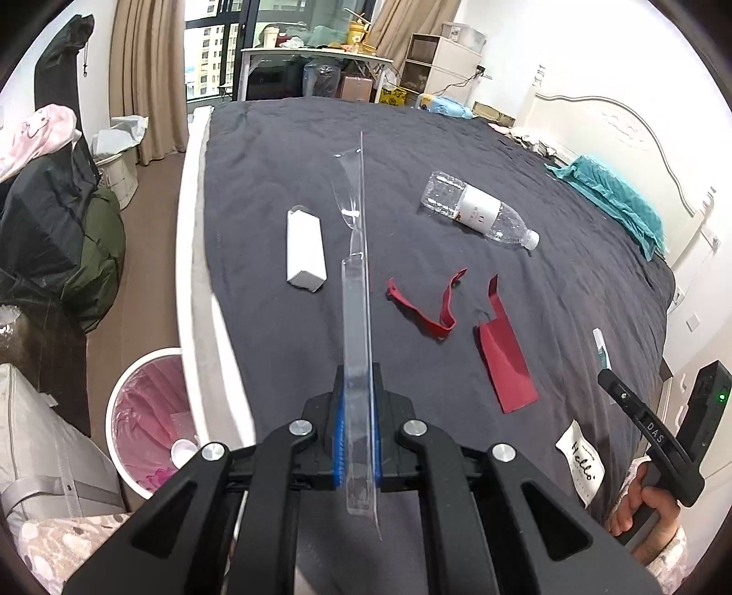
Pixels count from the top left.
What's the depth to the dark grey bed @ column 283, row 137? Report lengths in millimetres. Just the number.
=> 536
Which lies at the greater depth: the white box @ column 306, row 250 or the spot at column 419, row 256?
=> spot at column 419, row 256
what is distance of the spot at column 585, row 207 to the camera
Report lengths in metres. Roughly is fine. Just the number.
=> 0.84
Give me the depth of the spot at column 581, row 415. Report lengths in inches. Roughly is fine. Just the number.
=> 9
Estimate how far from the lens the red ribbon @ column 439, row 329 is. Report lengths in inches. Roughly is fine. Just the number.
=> 10
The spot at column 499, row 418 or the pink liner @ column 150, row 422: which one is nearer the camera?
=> spot at column 499, row 418
